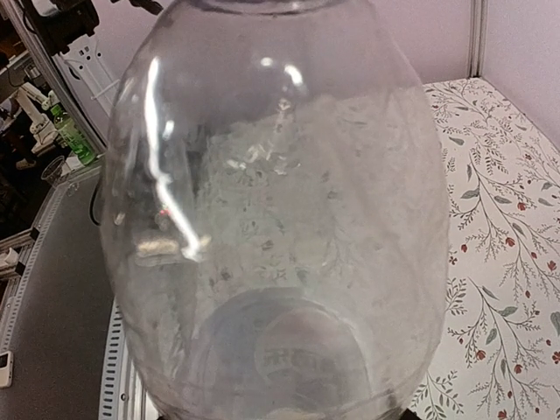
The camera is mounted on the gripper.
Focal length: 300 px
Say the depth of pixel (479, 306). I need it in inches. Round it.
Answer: 11 in.
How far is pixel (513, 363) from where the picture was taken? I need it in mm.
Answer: 235 mm.
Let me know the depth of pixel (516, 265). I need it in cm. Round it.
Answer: 30 cm.
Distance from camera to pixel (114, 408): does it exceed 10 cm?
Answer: Yes.
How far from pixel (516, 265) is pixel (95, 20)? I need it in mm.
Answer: 692 mm.
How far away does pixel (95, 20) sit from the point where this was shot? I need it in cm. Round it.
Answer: 33 cm.
